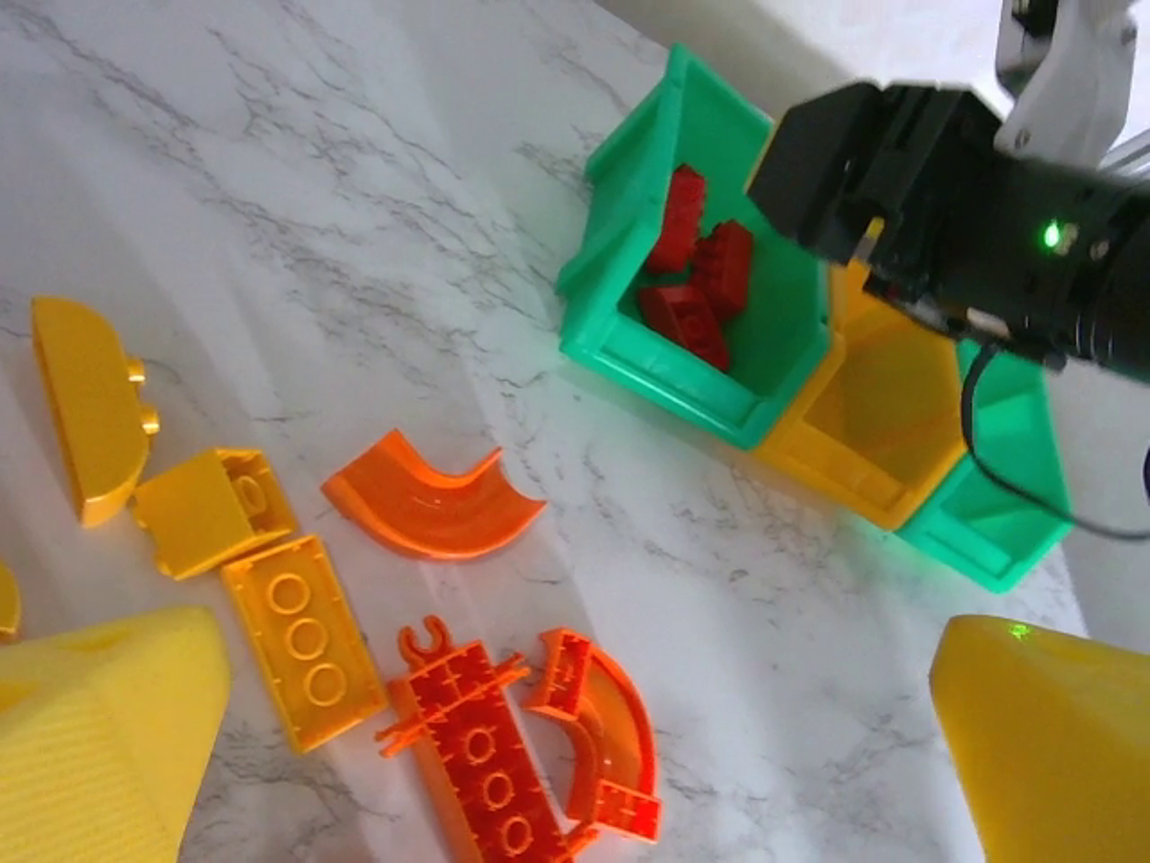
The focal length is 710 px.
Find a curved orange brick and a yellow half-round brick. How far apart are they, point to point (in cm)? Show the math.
Curved orange brick: pixel (432, 513), depth ≈ 26.9 cm
Yellow half-round brick: pixel (81, 423), depth ≈ 19.7 cm
Offset in the image plane ≈ 9.2 cm
Depth offset = 26.9 − 19.7 = 7.2 cm
Straight-line distance = √(offset in the image plane² + depth offset²) = √(9.2² + 7.2²) = 11.7 cm
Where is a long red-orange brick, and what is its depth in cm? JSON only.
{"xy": [477, 747], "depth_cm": 24.2}
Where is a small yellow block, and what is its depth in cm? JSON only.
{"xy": [205, 513], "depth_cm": 21.4}
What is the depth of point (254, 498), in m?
0.233
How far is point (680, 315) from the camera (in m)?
0.380
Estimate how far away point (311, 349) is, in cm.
27.8
